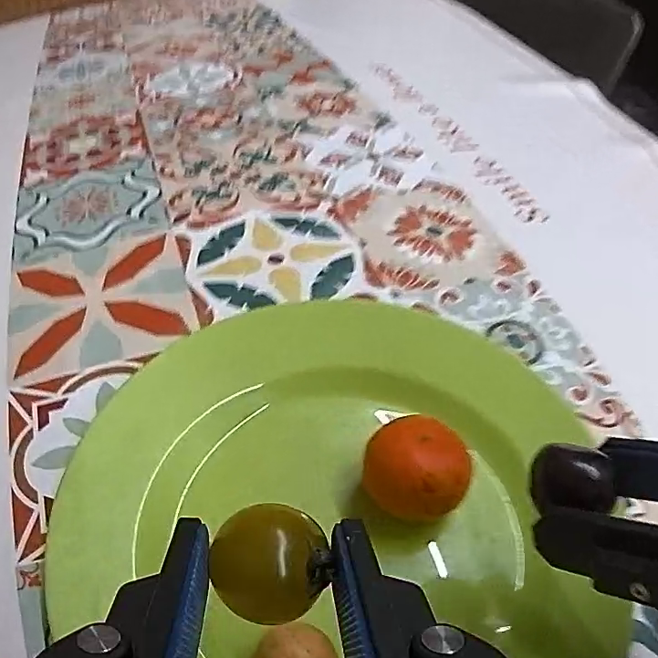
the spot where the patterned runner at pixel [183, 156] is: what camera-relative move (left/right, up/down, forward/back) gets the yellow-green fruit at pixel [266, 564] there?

left: 59 mm, then up: 201 mm, then forward: 256 mm

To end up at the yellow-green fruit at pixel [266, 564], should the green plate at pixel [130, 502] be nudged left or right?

right

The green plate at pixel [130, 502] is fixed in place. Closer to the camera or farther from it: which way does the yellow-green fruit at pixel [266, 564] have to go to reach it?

farther

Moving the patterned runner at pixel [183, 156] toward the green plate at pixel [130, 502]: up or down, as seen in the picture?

down

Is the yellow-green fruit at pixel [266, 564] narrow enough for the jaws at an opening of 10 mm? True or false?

false

